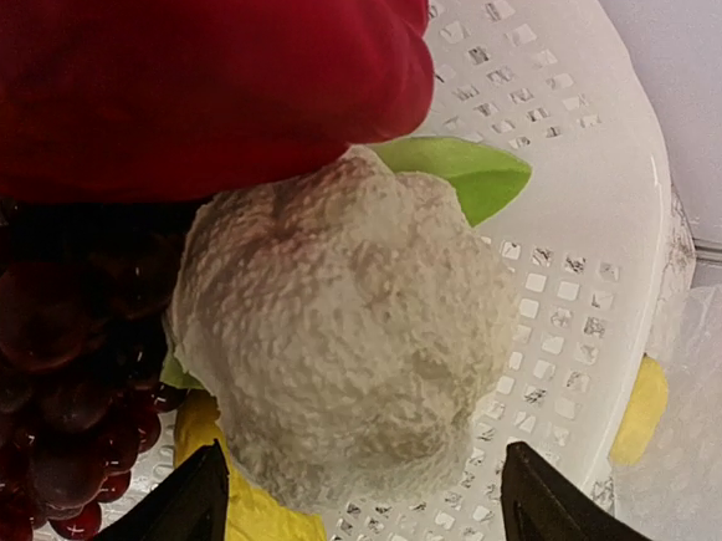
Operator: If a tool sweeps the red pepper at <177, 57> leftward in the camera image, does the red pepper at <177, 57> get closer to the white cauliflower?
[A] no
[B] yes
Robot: A
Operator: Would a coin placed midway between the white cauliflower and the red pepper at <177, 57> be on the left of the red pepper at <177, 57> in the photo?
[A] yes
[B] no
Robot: B
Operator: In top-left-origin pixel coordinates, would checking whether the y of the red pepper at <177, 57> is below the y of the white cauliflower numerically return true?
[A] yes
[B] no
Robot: A
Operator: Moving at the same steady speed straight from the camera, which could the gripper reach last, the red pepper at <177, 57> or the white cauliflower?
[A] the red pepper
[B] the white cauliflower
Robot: B
